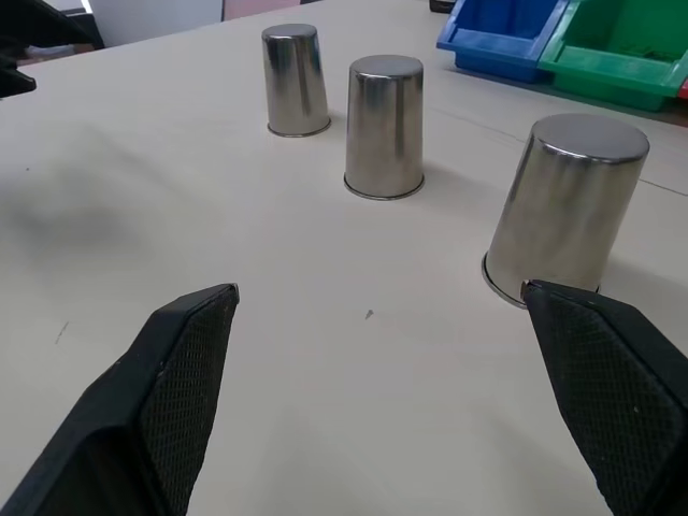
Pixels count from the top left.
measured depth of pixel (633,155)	17.0 centimetres.
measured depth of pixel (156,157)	34.9 centimetres.
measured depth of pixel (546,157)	18.0 centimetres.
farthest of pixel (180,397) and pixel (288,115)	Pixel (288,115).
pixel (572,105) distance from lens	40.7 centimetres.
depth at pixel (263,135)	37.6 centimetres.
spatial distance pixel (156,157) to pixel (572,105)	38.7 centimetres.
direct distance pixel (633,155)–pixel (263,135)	28.5 centimetres.
